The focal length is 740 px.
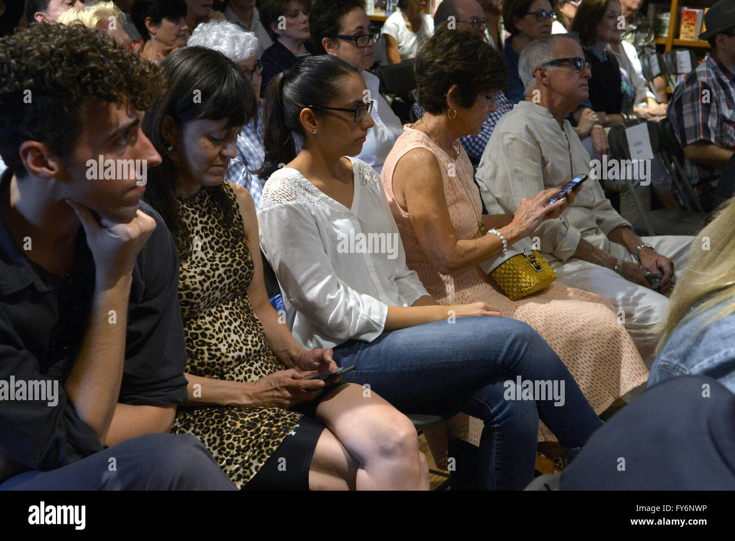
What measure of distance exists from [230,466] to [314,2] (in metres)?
2.27

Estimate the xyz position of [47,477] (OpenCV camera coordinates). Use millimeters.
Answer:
(-487, 315, 1122)

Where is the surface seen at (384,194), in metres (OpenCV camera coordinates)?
(0.05, -0.22, 2.14)

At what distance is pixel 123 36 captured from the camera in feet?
8.06

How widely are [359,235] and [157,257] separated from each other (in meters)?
0.72

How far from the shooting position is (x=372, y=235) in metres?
2.01

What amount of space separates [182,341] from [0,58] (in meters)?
0.57

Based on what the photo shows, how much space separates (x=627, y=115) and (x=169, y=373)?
3598 mm

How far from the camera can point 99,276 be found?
1172mm

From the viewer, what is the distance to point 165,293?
1334mm

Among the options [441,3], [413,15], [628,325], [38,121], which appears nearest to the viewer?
[38,121]

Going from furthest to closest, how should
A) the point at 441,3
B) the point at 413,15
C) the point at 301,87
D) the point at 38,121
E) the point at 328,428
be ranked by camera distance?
the point at 413,15
the point at 441,3
the point at 301,87
the point at 328,428
the point at 38,121

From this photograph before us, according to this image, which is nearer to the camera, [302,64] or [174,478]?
[174,478]

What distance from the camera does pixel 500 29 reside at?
451 centimetres

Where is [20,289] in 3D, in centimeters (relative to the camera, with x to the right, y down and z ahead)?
(-54, 3, 115)

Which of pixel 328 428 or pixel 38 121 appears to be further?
pixel 328 428

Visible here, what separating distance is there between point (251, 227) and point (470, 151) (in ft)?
5.87

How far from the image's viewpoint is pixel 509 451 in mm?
1738

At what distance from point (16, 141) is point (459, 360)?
3.45ft

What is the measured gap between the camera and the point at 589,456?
66cm

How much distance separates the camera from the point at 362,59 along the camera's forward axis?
313cm

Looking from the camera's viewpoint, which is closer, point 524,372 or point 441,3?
point 524,372

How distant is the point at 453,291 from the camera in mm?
2299
